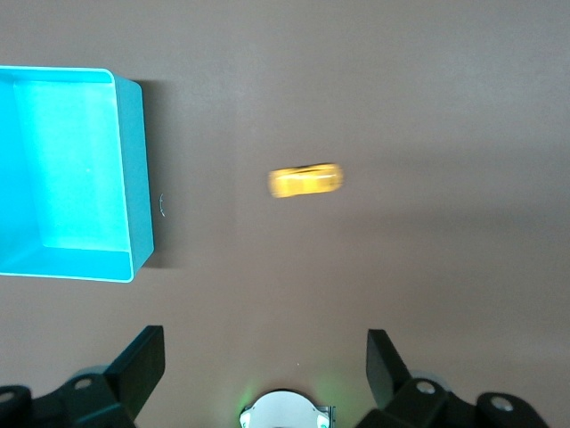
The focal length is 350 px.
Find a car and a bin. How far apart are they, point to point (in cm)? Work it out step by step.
Car: at (305, 180), depth ~ 59.9 cm
Bin: at (140, 178), depth ~ 58.6 cm
Offset in the image plane ~ 28.3 cm
Depth offset = 59.9 - 58.6 = 1.3 cm
Total distance = sqrt(offset in the image plane**2 + depth offset**2) = sqrt(28.3**2 + 1.3**2) = 28.3 cm
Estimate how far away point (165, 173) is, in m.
0.610
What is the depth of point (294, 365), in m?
0.701
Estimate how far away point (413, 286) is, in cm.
64.1
